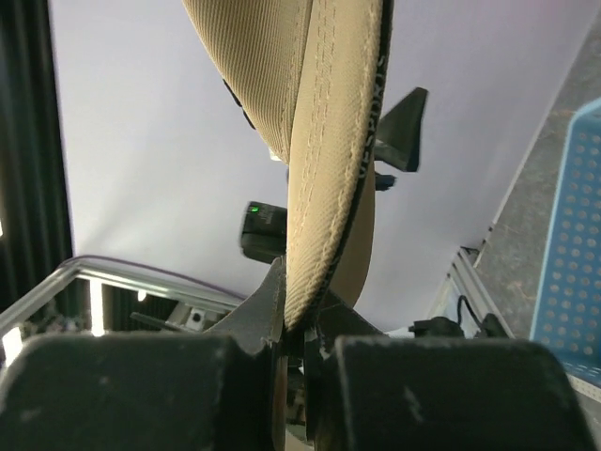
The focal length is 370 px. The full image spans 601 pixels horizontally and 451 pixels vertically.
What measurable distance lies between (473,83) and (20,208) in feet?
8.21

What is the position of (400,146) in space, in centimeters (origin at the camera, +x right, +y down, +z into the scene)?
(9.7, -7.8, 35.5)

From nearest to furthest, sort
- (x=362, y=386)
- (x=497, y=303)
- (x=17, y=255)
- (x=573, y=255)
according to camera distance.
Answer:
(x=362, y=386)
(x=573, y=255)
(x=497, y=303)
(x=17, y=255)

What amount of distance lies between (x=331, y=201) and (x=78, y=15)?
0.82 m

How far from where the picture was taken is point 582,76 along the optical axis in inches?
21.59

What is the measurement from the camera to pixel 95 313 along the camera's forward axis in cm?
310.6

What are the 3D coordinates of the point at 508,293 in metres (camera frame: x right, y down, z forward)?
(0.350, 0.112, 0.611)

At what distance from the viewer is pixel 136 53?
27.25 inches

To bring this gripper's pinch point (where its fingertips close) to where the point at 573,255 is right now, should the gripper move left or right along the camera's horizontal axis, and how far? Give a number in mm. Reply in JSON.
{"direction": "right", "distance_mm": 310}

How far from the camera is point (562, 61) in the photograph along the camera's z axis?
610 mm

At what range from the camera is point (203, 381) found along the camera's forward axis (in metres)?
0.03

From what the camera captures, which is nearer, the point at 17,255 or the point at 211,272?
the point at 211,272

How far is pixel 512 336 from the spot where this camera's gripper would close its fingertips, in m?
0.56

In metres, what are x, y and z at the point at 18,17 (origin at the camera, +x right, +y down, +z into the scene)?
(-1.319, -0.979, 1.704)

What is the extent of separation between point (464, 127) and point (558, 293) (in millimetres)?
405

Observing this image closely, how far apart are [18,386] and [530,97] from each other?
0.82 metres

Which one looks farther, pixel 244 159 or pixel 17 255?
pixel 17 255

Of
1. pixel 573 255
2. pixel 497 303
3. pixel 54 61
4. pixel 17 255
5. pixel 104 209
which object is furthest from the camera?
pixel 17 255

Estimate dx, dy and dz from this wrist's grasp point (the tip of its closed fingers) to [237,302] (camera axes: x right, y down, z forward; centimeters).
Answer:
(-15.7, 17.3, 77.3)

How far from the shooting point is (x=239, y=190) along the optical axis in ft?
2.63

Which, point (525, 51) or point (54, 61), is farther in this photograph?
point (54, 61)

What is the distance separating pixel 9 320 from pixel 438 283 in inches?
37.22

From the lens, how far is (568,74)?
22.89 inches

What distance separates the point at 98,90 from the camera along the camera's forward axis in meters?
0.74

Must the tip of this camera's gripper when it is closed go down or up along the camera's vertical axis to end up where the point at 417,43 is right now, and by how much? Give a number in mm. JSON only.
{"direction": "up", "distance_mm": 345}

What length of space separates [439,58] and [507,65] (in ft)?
0.40

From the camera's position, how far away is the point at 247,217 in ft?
1.31
